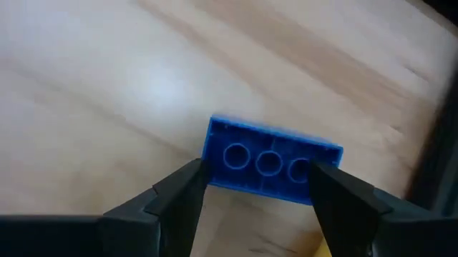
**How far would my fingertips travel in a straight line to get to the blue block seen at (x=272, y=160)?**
~9 mm

